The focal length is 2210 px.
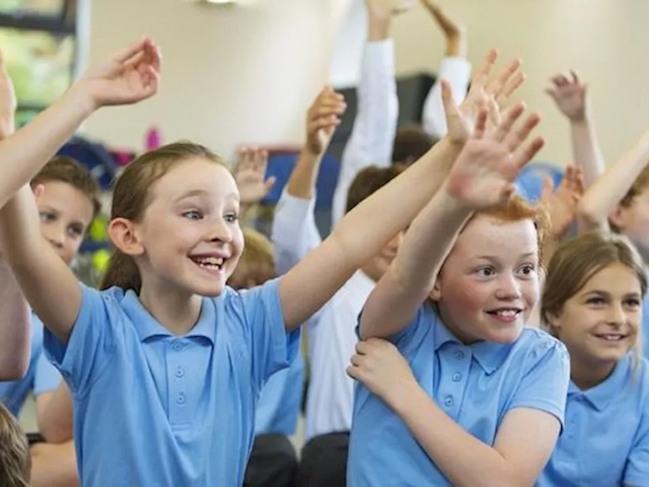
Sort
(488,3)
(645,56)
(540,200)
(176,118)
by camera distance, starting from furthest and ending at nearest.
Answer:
(176,118) > (488,3) > (645,56) > (540,200)

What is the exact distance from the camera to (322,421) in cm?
510

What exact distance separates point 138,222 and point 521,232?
1.94 ft

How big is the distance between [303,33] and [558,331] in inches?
462

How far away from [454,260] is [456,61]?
397 cm

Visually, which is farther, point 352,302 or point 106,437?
point 352,302

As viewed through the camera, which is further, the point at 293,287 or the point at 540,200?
the point at 540,200

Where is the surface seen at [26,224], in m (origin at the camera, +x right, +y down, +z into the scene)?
(-0.41, -0.03, 3.06)

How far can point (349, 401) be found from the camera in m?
5.05

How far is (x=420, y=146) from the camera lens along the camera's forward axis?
6659 millimetres

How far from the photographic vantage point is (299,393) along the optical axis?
534 centimetres

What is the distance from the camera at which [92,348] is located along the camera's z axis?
325 centimetres

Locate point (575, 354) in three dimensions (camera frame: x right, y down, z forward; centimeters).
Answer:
(49, 22, 435)

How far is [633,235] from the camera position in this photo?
553 centimetres

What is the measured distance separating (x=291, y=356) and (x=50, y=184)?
4.35ft

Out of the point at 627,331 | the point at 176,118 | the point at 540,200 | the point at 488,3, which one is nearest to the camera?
the point at 627,331

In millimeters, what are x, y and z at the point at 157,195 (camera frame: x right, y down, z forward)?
(-256, -74, 3378)

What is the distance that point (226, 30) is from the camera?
51.1 ft

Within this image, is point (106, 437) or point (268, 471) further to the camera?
point (268, 471)

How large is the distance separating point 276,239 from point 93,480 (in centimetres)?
221

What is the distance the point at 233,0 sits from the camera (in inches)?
604

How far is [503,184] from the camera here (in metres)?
2.86

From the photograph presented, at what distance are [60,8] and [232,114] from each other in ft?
6.56
